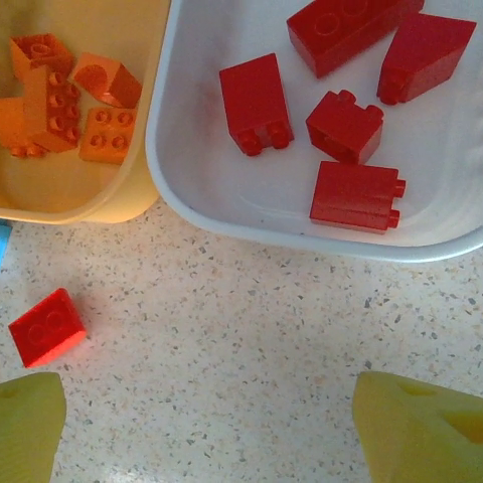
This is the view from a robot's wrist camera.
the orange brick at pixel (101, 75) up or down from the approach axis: up
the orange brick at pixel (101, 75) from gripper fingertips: 8.7 inches
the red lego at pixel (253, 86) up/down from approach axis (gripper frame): up by 2.2 inches
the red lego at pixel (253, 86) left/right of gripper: right
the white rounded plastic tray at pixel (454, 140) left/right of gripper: right
